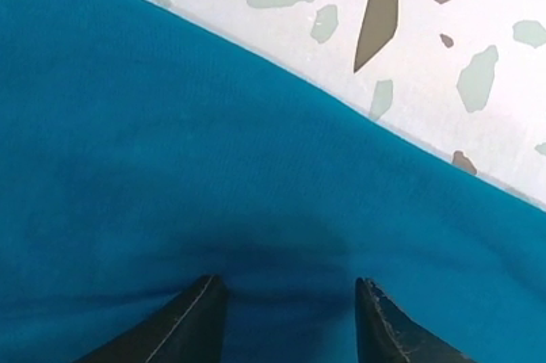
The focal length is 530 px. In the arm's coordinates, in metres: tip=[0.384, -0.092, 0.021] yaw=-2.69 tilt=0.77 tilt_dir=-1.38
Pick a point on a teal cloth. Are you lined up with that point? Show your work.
Teal cloth: pixel (84, 153)
Going straight down, the gripper lands at: (285, 285)
Offset right in the picture: about -0.052 m
Offset up in the picture: about 0.037 m
Picture right, in the arm's axes = (cos(yaw), sin(yaw)) = (cos(-2.69), sin(-2.69)) = (-0.900, -0.436)
Picture up, in the arm's axes = (-sin(yaw), cos(yaw)) = (0.436, -0.900)
Move = offset right * picture right + offset up * picture up = -0.052 * (-0.900, -0.436) + 0.037 * (0.436, -0.900) = (0.063, -0.011) m
Target = tip + move = (0.384, -0.092) + (0.063, -0.011) = (0.447, -0.103) m
Length of the move = sqrt(0.063^2 + (-0.011)^2) = 0.064 m
Lined up (within 0.02 m)? 0.064 >= 0.02, so no
